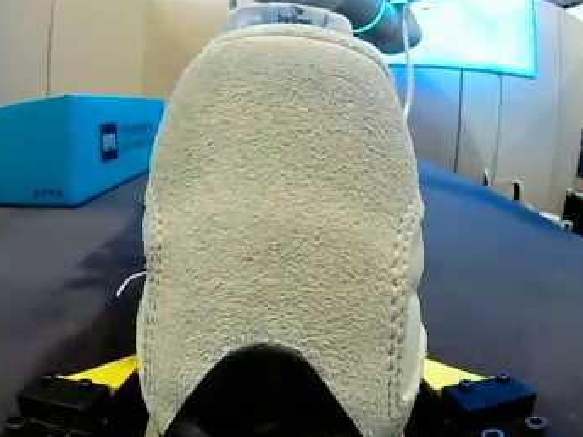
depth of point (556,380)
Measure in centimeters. 13.1 centimeters
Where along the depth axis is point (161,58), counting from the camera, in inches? 93.8 inches
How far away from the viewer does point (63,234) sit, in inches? 11.8 inches
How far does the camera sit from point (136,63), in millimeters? 2361 millimeters
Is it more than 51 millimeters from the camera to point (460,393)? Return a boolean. true
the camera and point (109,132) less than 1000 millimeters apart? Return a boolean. true
